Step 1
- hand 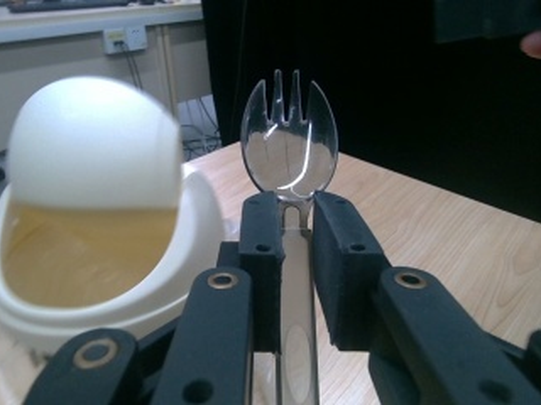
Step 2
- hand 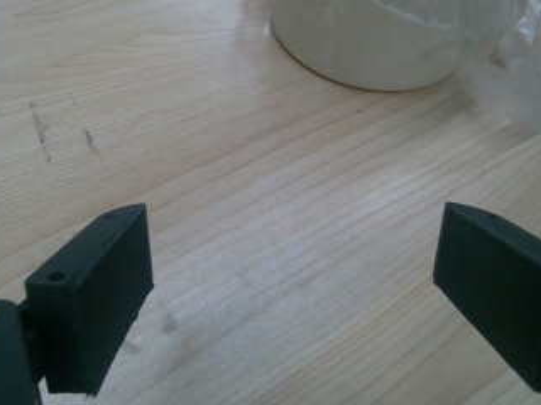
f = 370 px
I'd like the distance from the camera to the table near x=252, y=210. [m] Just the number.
0.172
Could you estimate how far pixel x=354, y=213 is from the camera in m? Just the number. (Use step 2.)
0.176
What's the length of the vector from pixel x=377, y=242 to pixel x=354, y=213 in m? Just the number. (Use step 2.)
0.017
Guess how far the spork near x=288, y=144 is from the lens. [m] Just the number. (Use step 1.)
0.141
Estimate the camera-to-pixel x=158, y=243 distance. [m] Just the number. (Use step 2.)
0.159
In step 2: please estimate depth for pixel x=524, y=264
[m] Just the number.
0.074
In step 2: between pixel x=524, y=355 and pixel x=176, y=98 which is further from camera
pixel x=176, y=98
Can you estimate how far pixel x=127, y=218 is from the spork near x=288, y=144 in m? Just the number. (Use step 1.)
0.094
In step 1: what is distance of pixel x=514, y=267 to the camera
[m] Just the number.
0.409
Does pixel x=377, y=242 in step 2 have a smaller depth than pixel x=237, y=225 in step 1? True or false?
true
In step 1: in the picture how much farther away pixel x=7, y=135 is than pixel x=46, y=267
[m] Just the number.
1.066
